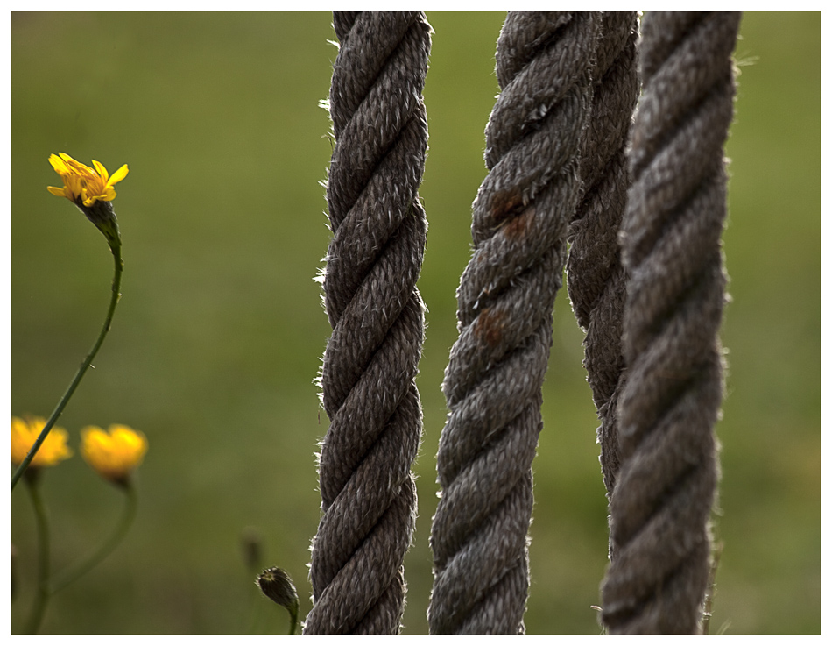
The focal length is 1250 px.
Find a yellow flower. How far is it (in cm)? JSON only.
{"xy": [84, 181], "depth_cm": 40.3}
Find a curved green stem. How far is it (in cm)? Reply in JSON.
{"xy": [81, 369], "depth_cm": 39.4}
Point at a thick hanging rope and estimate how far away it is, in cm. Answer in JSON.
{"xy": [370, 323], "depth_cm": 36.2}
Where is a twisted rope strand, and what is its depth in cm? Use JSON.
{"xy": [672, 328], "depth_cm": 31.2}
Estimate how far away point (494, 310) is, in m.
0.344
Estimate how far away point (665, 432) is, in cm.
31.3
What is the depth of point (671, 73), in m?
0.311
